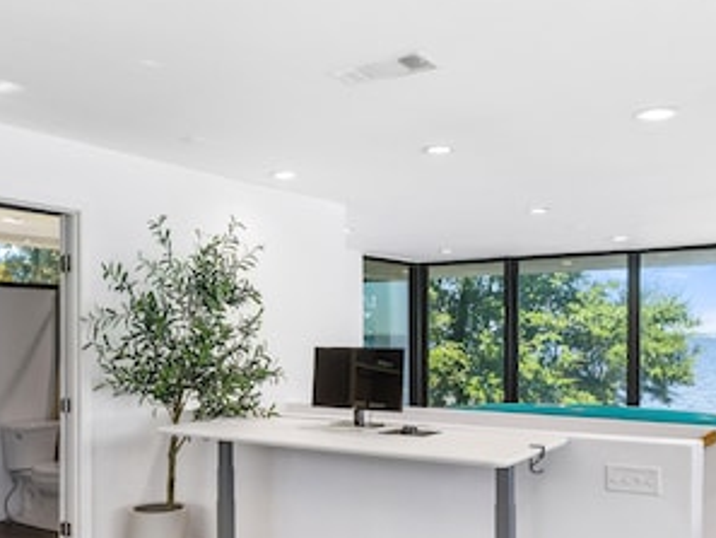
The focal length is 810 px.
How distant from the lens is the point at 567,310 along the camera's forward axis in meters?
10.2

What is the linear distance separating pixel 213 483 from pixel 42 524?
149 centimetres

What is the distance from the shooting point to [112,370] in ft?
14.2

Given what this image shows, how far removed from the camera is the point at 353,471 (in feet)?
13.9

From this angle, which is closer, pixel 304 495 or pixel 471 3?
pixel 471 3

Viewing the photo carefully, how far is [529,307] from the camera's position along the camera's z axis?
1041 centimetres

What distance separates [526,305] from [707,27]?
24.5 ft

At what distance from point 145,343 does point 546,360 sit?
22.5ft

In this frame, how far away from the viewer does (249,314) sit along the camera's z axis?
5.51 meters

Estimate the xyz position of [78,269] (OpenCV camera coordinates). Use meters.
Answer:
(-1.56, 0.00, 4.34)

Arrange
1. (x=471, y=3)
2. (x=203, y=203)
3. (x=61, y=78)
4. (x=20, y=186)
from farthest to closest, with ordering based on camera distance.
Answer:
(x=203, y=203) → (x=20, y=186) → (x=61, y=78) → (x=471, y=3)

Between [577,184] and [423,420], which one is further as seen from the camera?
[577,184]

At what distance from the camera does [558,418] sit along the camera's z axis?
4.65 m

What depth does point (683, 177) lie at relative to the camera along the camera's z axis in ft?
19.0

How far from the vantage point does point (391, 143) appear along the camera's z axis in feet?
15.3

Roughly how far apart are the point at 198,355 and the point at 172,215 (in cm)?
108

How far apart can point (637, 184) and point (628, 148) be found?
1.16 metres

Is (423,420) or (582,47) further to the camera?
(423,420)

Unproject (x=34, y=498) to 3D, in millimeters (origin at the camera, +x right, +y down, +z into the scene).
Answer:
(-2286, 1621, 5355)

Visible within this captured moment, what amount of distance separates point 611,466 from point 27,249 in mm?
4642

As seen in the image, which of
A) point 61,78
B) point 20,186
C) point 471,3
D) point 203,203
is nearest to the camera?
point 471,3

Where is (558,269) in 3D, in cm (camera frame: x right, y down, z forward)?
(238, 3, 1032)

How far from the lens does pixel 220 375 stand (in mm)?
4426
